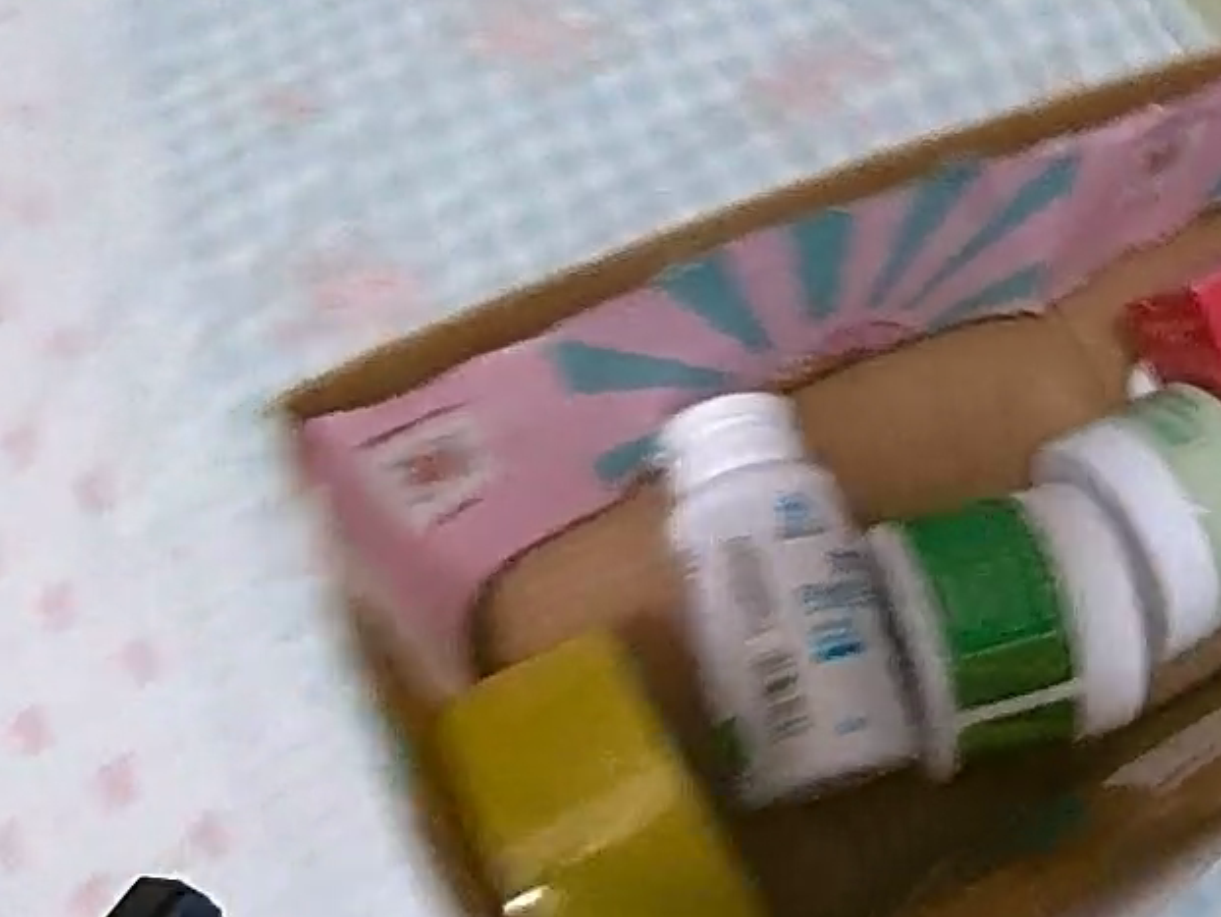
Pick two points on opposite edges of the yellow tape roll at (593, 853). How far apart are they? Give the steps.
Physical size ≈ 5.0 cm
Opposite edges: (496, 897), (707, 789)
Size in pixels = √((707 − 496)² + (897 − 789)²) = 237 px
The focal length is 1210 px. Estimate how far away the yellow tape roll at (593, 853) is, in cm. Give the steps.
Depth = focal length × physical size / size in pixels = 1210 × 5.0 / 237 = 25.5 cm
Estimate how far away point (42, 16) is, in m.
0.461
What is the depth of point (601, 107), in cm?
43.3
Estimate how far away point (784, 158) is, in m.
0.423
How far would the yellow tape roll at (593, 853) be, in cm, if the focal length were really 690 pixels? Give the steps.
Depth = focal length × physical size / size in pixels = 690 × 5.0 / 237 = 14.6 cm
